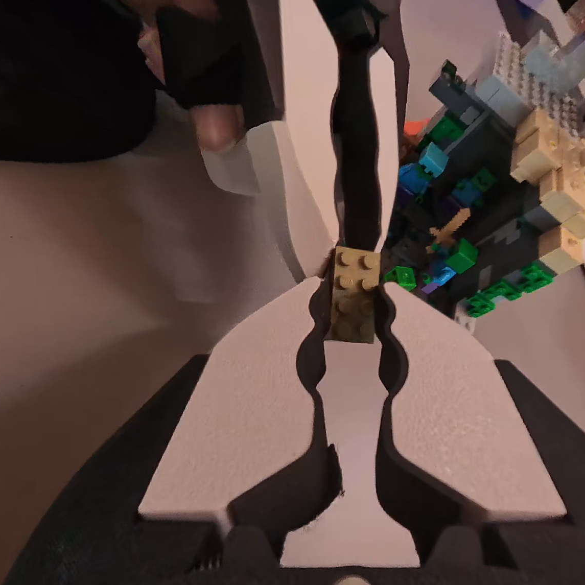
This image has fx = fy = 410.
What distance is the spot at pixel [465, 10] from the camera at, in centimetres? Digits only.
44.7

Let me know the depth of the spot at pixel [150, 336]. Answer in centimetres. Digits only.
18.1

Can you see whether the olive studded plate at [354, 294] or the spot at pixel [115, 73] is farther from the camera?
spot at pixel [115, 73]

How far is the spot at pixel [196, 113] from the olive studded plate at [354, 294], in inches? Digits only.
3.4

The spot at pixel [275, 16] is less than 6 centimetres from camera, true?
no

